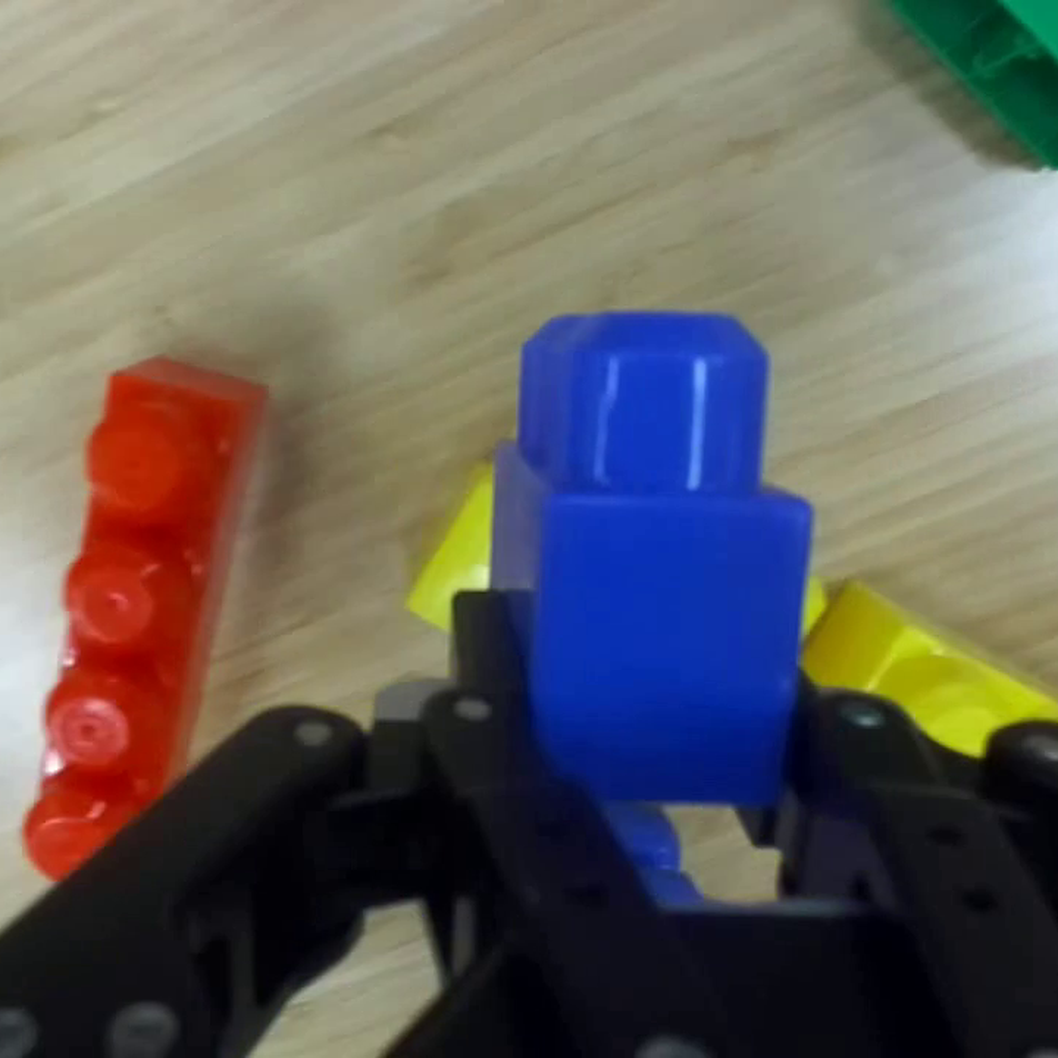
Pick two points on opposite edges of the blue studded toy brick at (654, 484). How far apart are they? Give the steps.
Actual size ~ 6.1 cm
Edges: (640, 800), (662, 313)
Apparent size = sqrt((662 - 640)**2 + (800 - 313)**2) = 487 px
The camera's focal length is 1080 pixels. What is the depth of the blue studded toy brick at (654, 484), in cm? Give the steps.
Distance = focal length * actual size / apparent size = 1080 * 6.1 / 487 = 13.5 cm
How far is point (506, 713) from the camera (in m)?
0.129
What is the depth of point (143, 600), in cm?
23.7
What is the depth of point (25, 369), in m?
0.279
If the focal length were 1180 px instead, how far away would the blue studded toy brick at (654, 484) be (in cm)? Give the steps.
Distance = focal length * actual size / apparent size = 1180 * 6.1 / 487 = 14.8 cm
